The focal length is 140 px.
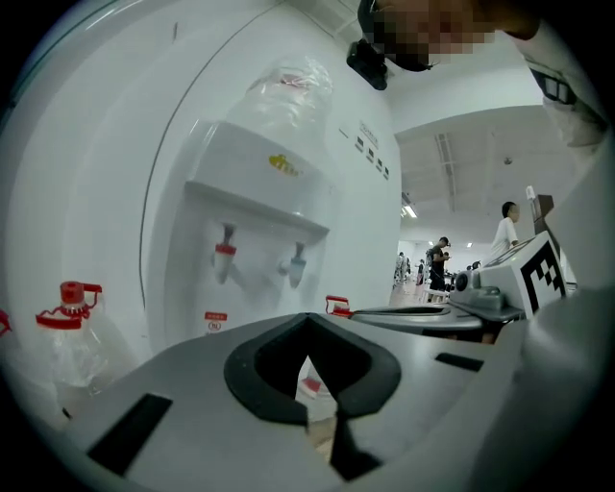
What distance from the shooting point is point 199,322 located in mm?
173

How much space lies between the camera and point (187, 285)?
0.16 metres

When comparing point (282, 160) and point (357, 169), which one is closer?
point (282, 160)

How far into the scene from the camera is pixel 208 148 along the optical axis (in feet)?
0.47

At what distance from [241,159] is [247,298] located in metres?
0.21

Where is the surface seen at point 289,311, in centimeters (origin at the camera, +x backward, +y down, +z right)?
(-26.6, 13.1, -3.3)

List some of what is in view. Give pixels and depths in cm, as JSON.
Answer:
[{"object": "red tap", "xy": [224, 258], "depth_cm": 15.3}, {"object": "blue tap", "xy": [295, 264], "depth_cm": 21.9}]

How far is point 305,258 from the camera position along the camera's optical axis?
284mm

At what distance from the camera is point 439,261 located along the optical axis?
8.229 ft

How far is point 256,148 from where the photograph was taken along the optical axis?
181 millimetres

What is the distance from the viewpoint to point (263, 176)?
192mm

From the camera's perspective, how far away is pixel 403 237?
5624 millimetres

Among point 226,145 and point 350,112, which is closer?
point 226,145

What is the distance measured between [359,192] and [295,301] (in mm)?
760

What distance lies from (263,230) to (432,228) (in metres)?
6.97

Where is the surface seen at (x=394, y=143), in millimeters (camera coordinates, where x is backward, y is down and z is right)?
(-1210, -1058, 918)

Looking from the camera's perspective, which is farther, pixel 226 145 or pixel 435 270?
pixel 435 270

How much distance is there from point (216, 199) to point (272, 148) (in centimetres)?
11.2
